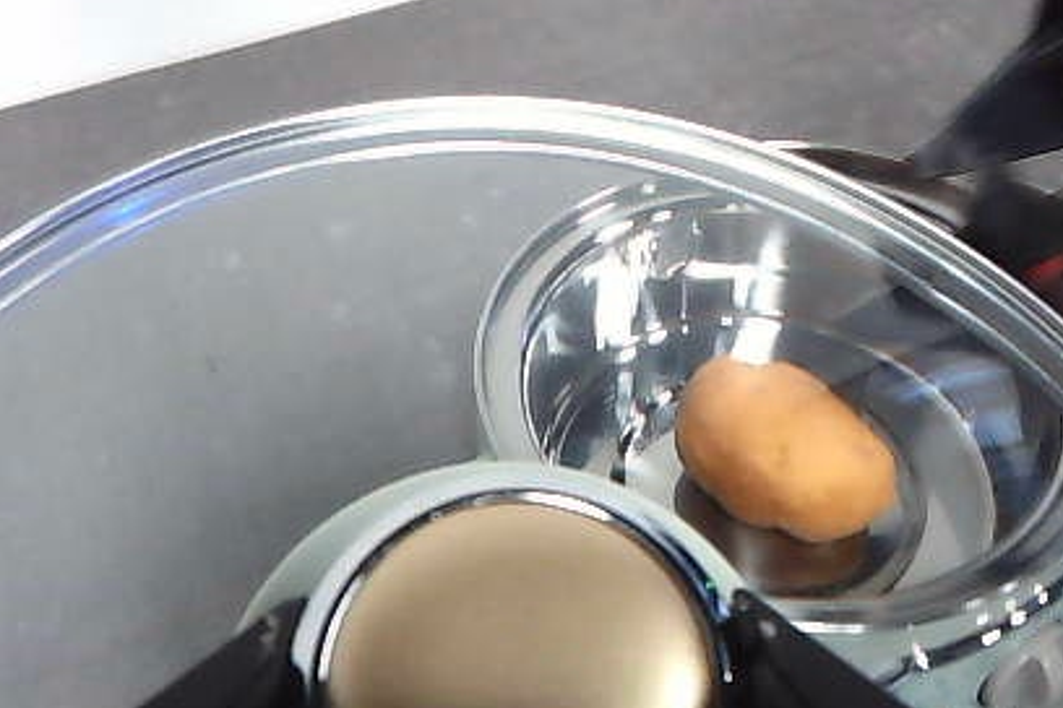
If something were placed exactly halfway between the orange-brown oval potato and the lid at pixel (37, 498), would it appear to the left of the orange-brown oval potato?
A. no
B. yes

B

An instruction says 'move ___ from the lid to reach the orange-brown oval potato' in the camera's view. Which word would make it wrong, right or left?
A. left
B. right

A

